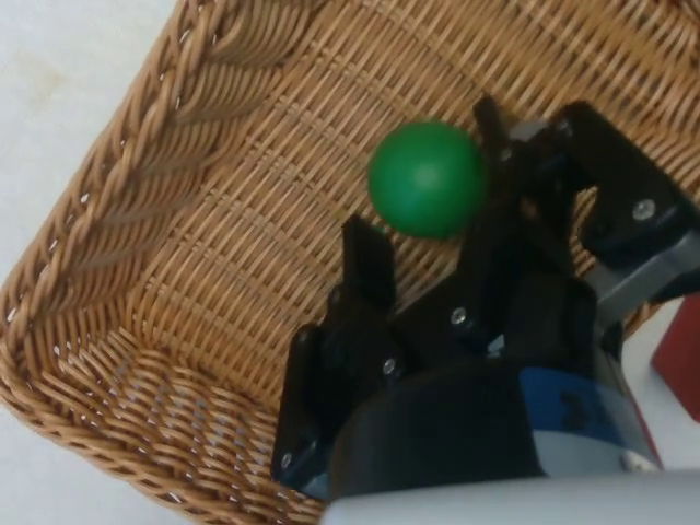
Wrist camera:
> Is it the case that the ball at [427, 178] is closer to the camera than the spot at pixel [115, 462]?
Yes.
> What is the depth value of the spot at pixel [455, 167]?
234 mm.
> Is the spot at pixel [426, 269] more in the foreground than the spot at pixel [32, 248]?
No.
